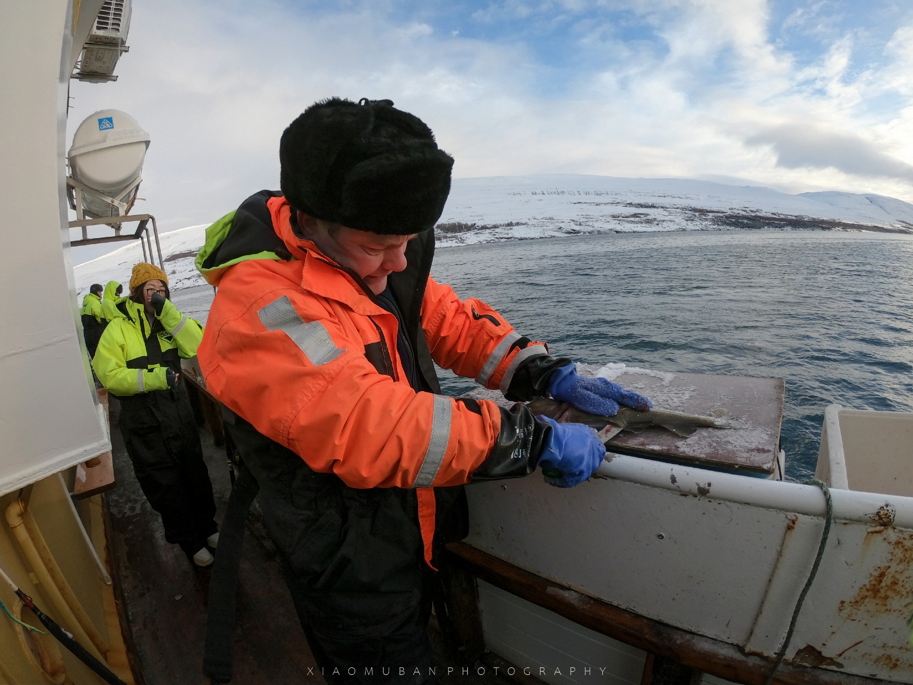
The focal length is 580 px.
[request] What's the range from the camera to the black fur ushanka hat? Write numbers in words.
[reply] ninety-eight centimetres
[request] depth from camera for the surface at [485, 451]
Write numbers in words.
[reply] one hundred six centimetres
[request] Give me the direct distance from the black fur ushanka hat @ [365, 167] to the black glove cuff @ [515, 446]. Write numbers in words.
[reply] fifty-seven centimetres
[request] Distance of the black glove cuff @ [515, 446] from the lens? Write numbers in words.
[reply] one hundred ten centimetres
